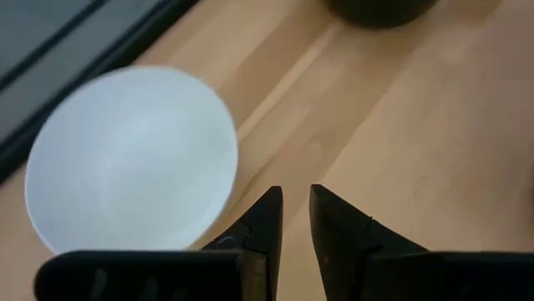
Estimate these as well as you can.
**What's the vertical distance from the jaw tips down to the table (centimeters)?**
Approximately 13.2 cm.

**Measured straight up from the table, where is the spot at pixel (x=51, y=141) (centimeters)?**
Approximately 4.4 cm.

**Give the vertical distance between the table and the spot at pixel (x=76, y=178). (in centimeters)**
Approximately 1.9 cm.

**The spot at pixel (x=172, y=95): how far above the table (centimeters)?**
Approximately 2.8 cm.

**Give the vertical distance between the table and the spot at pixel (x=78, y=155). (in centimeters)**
Approximately 2.3 cm.

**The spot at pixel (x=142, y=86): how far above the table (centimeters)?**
Approximately 3.6 cm.

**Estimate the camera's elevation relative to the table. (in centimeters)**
Approximately 24.2 cm.

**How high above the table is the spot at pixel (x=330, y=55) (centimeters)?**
Approximately 0.0 cm.

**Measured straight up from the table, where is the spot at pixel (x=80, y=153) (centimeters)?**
Approximately 2.2 cm.

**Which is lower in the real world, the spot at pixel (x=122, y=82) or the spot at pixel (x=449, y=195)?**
The spot at pixel (x=449, y=195).

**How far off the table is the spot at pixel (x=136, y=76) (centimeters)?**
Approximately 4.6 cm.

